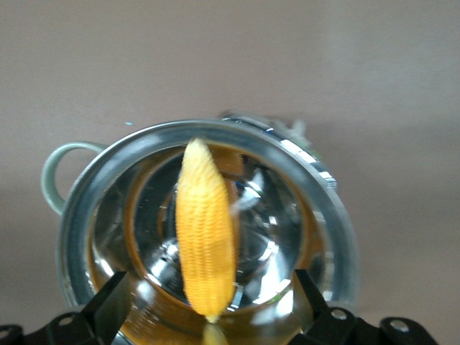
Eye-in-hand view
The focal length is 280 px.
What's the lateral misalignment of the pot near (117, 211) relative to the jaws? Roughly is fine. left 9 centimeters
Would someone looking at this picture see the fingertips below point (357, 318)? no
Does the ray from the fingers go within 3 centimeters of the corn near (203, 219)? yes
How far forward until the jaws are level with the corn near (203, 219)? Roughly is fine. 7 centimeters
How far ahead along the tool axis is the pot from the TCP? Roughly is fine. 10 centimeters
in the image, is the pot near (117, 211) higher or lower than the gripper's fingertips higher
